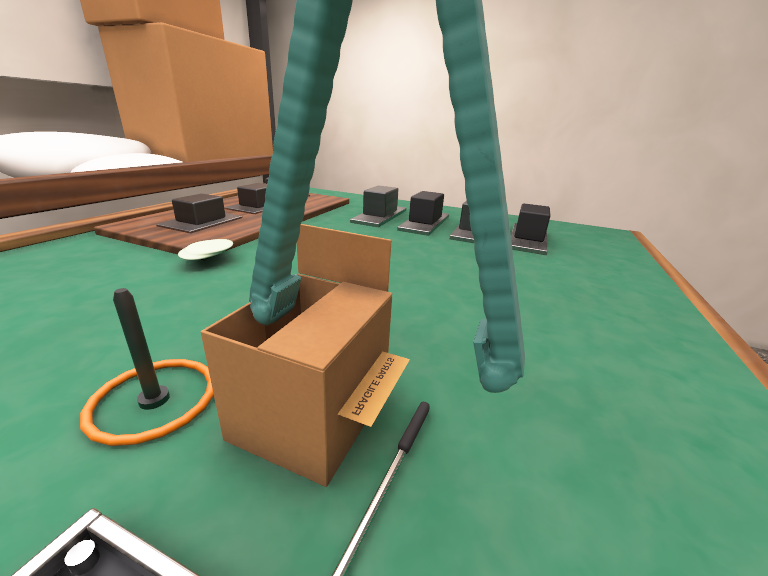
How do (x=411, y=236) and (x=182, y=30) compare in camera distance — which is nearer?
(x=411, y=236)

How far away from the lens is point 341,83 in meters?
2.348

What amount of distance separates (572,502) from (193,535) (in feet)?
1.044

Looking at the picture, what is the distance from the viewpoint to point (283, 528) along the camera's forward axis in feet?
0.912

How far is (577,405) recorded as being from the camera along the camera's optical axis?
0.420 metres

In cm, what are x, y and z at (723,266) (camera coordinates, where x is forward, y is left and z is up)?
(193.4, -188.6, 11.9)

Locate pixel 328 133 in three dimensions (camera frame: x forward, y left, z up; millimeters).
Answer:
(2520, 402, 1119)

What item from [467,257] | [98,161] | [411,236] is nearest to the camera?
[467,257]

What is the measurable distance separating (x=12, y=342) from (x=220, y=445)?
1.233 feet

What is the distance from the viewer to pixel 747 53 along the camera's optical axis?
1.597m

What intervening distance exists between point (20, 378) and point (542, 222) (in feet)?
3.468

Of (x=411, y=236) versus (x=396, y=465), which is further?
(x=411, y=236)

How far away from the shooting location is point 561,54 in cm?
185.1

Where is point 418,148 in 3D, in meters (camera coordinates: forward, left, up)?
(2.318, -0.230, 0.929)

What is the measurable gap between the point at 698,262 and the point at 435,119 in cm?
174.0

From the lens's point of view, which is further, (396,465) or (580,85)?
(580,85)

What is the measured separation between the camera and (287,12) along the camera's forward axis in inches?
90.78

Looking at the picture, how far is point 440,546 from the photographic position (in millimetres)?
272

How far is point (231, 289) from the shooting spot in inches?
25.48

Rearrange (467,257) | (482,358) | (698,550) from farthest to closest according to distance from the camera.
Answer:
(467,257) → (698,550) → (482,358)

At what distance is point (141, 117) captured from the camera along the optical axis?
1.428 meters

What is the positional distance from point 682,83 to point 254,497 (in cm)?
243.5

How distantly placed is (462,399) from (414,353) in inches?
4.01
